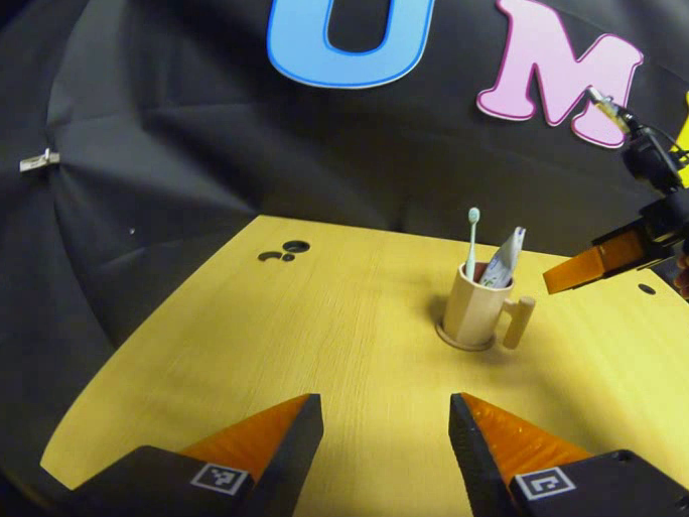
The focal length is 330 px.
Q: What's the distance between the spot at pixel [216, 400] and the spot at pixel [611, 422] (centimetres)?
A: Taking depth into account, the spot at pixel [216, 400] and the spot at pixel [611, 422] are 46.8 centimetres apart.
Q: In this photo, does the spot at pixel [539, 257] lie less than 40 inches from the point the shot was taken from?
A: yes
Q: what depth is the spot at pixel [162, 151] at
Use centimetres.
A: In this image, the depth of the spot at pixel [162, 151] is roughly 58.3 centimetres.
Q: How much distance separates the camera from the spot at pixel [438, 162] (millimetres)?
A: The estimated depth of the spot at pixel [438, 162] from the camera is 576 millimetres.
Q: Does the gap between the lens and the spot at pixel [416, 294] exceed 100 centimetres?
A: no
